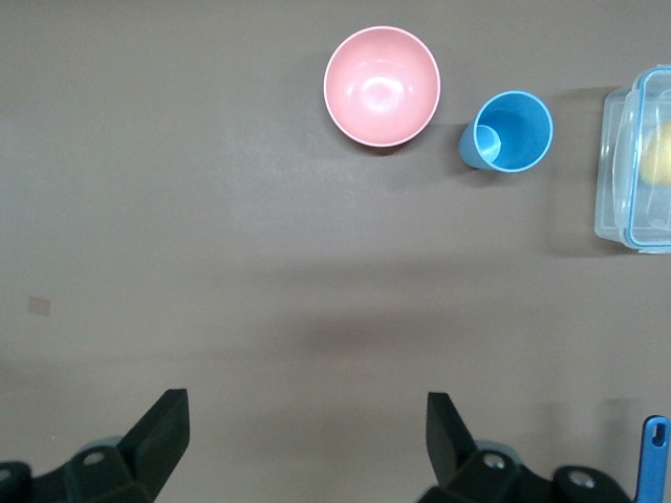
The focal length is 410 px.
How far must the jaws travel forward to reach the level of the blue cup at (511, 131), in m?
0.344 metres
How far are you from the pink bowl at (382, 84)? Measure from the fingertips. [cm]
43.9 centimetres
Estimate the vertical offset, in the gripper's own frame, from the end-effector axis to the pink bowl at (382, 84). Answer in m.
up by 0.229 metres
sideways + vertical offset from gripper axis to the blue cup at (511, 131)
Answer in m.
right by 0.223 metres / up by 0.168 metres
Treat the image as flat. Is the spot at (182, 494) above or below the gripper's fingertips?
below
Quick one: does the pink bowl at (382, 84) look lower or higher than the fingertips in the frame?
higher
